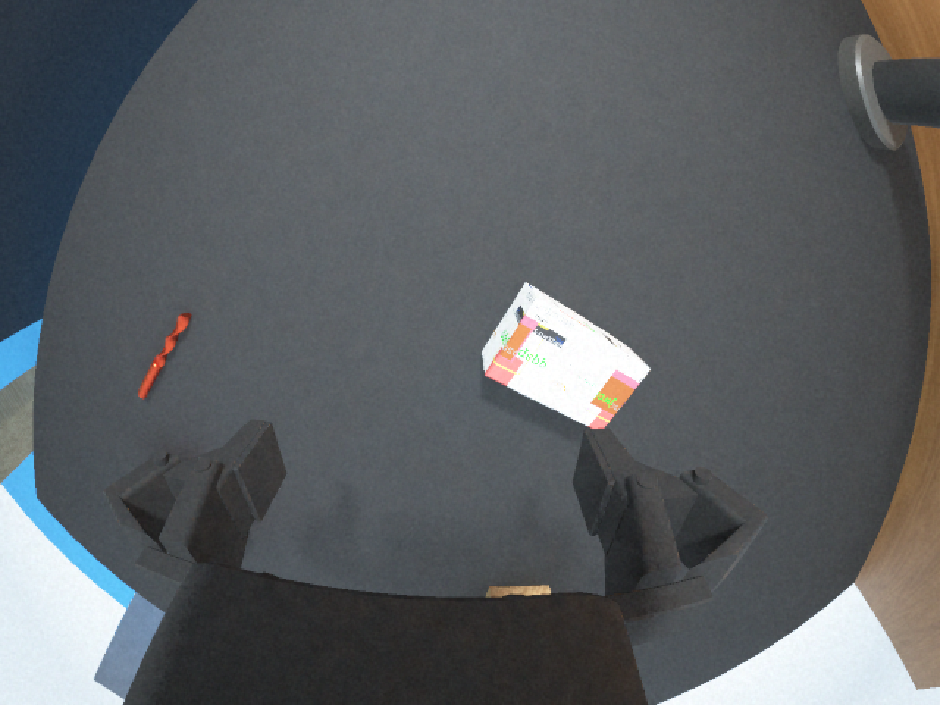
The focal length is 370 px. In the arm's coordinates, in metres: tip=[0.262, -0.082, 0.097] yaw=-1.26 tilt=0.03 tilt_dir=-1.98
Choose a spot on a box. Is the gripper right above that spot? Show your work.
Box: pixel (561, 360)
Spot straight below the gripper: (438, 329)
Error right in the image ≈ 0.054 m
Error up in the image ≈ -0.004 m
Image right, in the arm's axes = (cos(yaw), sin(yaw)) = (cos(-1.26), sin(-1.26)) = (0.306, -0.952)
Image up, in the arm's axes = (-sin(yaw), cos(yaw)) = (0.952, 0.306)
Move = error right × image right + error up × image up = 0.054 × (0.306, -0.952) + (-0.004) × (0.952, 0.306) = (0.013, -0.053) m
New position = tip + move = (0.262, -0.082) + (0.013, -0.053) = (0.275, -0.135) m
Distance to move = √(0.013² + (-0.053)²) = 0.055 m
Lined up (within 0.02 m)? 0.055 ≥ 0.02, so no
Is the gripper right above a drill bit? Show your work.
Drill bit: pixel (162, 359)
Spot straight below the gripper: (438, 329)
Error right in the image ≈ -0.175 m
Error up in the image ≈ -0.016 m
Image right, in the arm's axes = (cos(yaw), sin(yaw)) = (cos(-1.26), sin(-1.26)) = (0.306, -0.952)
Image up, in the arm's axes = (-sin(yaw), cos(yaw)) = (0.952, 0.306)
Move = error right × image right + error up × image up = -0.175 × (0.306, -0.952) + (-0.016) × (0.952, 0.306) = (-0.069, 0.162) m
New position = tip + move = (0.262, -0.082) + (-0.069, 0.162) = (0.193, 0.080) m
Distance to move = √((-0.069)² + 0.162²) = 0.176 m
Lined up (within 0.02 m)? 0.176 ≥ 0.02, so no
